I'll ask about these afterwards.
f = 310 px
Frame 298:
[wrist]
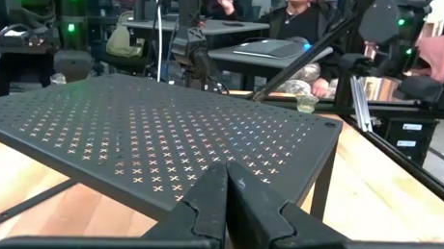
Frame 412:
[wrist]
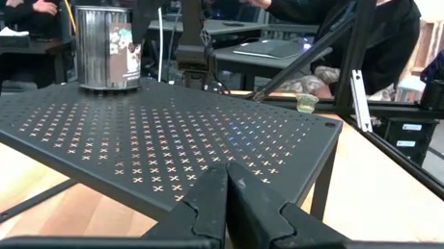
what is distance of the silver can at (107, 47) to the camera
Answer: 0.329 m.
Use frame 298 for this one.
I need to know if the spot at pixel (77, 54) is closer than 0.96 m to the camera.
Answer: Yep.
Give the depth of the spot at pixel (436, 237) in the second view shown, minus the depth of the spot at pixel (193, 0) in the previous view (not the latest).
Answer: -0.255 m.
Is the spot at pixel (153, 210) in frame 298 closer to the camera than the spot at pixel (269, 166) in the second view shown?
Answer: Yep.
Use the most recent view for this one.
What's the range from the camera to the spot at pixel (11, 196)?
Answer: 0.381 m.
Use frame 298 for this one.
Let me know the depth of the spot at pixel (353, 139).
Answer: 0.702 m.
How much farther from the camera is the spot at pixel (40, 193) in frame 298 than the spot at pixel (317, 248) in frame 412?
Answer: 0.342 m.
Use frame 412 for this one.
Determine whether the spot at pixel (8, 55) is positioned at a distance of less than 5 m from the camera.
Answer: Yep.
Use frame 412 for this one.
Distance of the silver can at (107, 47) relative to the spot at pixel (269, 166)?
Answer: 0.227 m.
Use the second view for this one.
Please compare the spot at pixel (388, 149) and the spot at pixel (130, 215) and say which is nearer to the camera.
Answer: The spot at pixel (130, 215).
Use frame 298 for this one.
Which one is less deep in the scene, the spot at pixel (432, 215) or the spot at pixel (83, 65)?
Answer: The spot at pixel (432, 215).
